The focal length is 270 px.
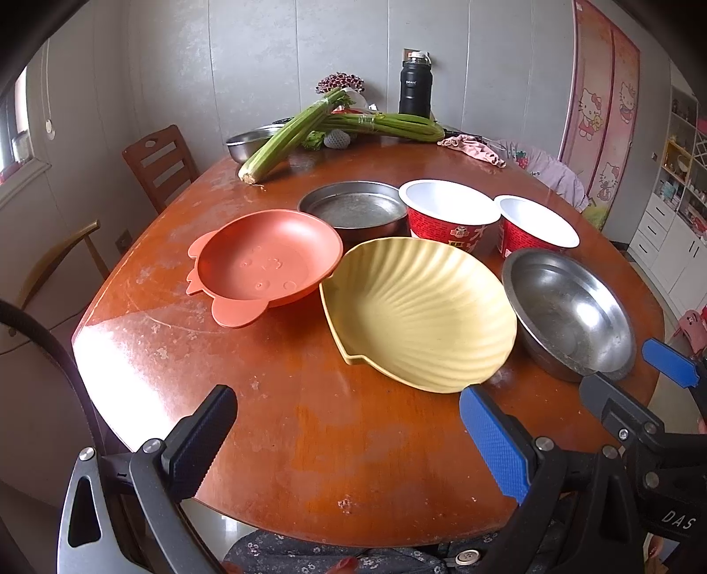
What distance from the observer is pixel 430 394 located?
167mm

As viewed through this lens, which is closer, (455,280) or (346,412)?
(346,412)

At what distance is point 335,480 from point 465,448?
0.263ft

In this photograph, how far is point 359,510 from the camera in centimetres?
11.8

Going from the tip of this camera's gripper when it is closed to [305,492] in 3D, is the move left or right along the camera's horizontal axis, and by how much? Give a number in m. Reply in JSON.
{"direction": "left", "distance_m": 0.025}

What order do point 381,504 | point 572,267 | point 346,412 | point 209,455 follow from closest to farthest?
1. point 209,455
2. point 381,504
3. point 346,412
4. point 572,267

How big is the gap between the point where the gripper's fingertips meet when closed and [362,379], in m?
0.05

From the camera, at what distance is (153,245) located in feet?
1.03

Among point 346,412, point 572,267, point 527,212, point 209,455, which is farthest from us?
point 527,212

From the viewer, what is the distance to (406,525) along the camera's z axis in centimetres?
11.0

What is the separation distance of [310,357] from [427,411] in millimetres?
88

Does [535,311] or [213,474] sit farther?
[535,311]

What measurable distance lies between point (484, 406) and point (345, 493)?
0.303 ft

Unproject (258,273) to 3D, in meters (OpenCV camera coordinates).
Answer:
(-0.088, -0.034, 0.249)

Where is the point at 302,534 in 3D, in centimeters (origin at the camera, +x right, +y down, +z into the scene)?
(-2.6, 12.2, 10.8)

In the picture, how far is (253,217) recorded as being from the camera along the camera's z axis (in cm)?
28.4

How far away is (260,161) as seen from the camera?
15.95 inches

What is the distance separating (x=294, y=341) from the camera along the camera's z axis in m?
0.20

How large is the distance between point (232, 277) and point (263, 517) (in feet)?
0.68

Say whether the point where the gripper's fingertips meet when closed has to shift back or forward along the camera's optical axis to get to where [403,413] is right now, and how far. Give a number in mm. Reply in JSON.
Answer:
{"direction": "forward", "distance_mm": 28}

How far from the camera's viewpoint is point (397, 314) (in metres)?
0.21

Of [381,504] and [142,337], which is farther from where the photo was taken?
[142,337]

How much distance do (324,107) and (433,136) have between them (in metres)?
0.32

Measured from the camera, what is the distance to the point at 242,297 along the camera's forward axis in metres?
0.23

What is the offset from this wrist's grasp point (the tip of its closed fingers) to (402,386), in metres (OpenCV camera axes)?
(0.034, 0.017, 0.041)

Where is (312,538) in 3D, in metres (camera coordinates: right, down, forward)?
(-0.021, 0.124, 0.106)

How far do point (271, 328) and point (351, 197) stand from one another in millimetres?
240
